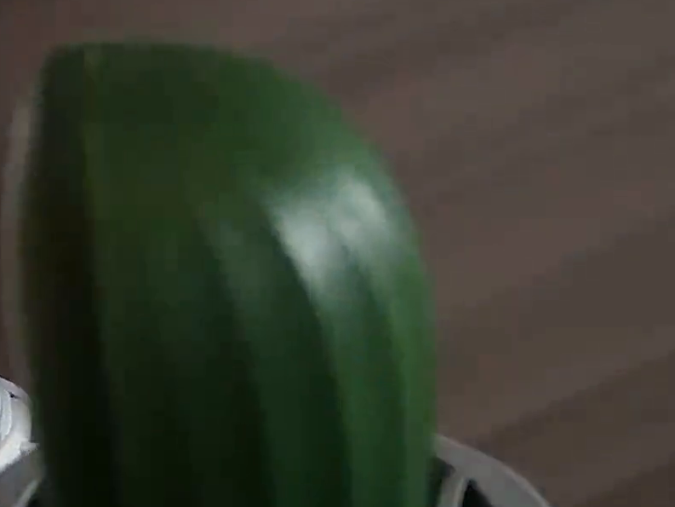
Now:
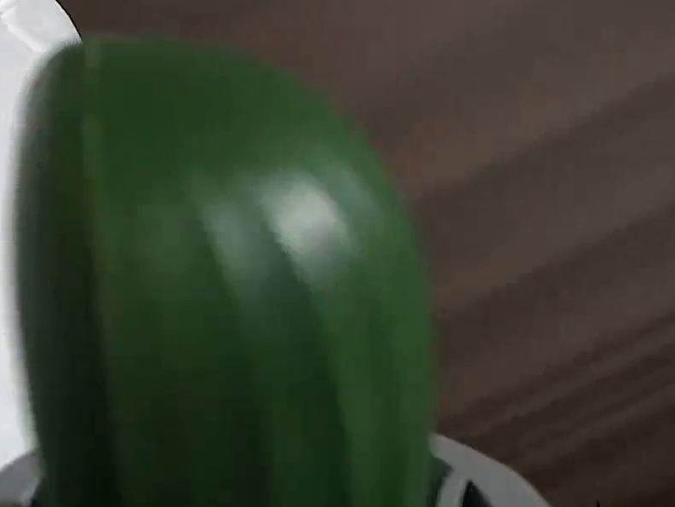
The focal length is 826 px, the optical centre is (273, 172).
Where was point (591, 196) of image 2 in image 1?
hidden
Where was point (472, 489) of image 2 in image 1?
on the gripper
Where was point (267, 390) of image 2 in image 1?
on the gripper
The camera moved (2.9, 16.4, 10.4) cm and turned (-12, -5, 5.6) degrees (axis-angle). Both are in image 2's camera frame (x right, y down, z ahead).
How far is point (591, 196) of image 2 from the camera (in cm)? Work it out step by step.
Same point in image 1: hidden, so can't triangulate
Estimated depth ≈ 119.5 cm
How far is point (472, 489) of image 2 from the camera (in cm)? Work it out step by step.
Same point in image 1: it moves with the camera, so can't triangulate
Estimated depth ≈ 9.8 cm
